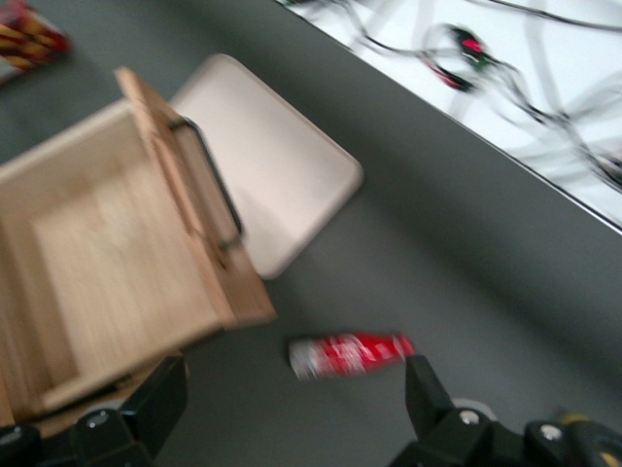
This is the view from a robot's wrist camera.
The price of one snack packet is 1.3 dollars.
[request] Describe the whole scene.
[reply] A light wooden drawer with a dark handle sits on a grey surface beside a flat beige tray, with a red and silver bottle-like item lying nearby. Part of a red and yellow packet shows in the top left, and dark cables lie on a white area in the top right. Black gripper parts are visible along the bottom, and the picture is somewhat blurry.
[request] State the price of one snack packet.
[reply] One snack packet costs 1.3 dollars.
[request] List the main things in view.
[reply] Wooden drawer, beige tray, red bottle-like item, red-and-yellow packet, cables, black gripper parts
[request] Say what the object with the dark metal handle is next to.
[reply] The wooden drawer is next to a flat beige tray, which lies partly behind its front.
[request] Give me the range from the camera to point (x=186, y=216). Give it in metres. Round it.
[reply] 0.33
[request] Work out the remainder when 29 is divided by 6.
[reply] The remainder is 5
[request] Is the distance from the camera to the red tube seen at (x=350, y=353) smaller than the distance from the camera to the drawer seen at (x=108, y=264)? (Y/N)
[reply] N
